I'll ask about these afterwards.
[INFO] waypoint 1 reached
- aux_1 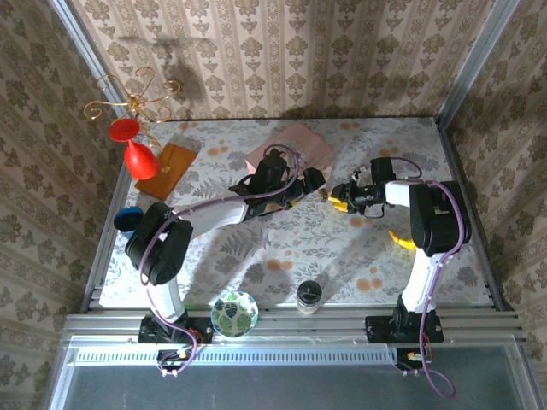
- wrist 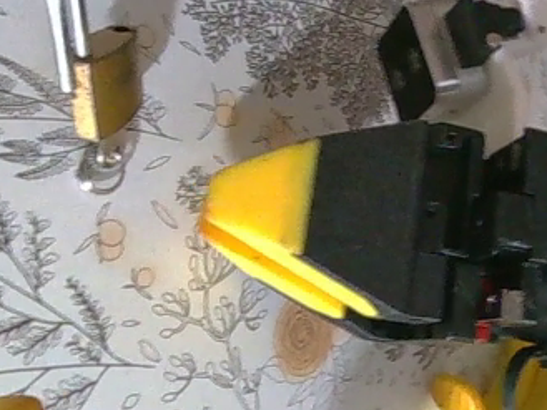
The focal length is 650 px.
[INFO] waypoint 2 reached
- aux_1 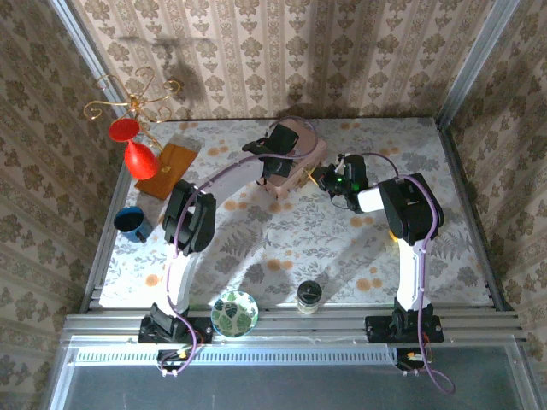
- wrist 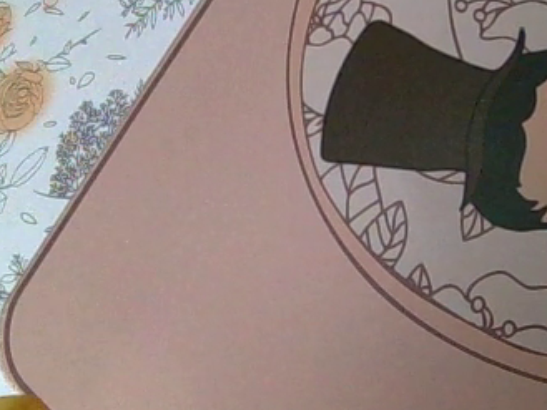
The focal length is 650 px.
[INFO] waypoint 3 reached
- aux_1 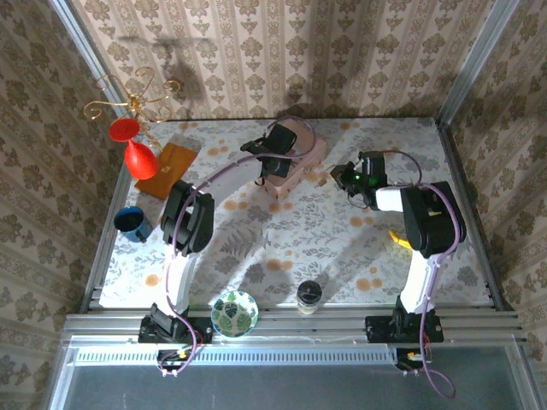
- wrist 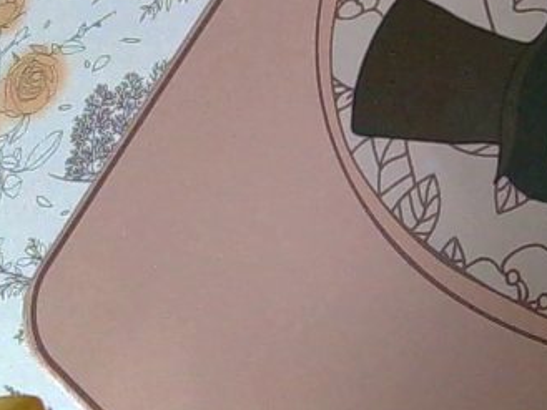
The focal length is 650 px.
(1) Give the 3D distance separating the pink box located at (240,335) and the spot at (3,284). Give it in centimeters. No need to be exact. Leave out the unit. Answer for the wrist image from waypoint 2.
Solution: 17
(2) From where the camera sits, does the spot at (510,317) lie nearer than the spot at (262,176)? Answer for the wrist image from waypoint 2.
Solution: yes
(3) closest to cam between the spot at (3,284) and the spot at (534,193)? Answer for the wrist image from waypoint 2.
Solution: spot at (534,193)
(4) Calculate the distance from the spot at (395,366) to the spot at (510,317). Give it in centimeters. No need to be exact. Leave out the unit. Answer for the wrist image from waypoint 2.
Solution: 2
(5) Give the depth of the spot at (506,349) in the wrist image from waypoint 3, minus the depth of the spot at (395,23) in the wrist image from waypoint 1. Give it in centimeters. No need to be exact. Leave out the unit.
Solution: -15
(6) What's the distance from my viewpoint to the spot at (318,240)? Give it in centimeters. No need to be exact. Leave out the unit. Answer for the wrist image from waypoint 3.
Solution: 12
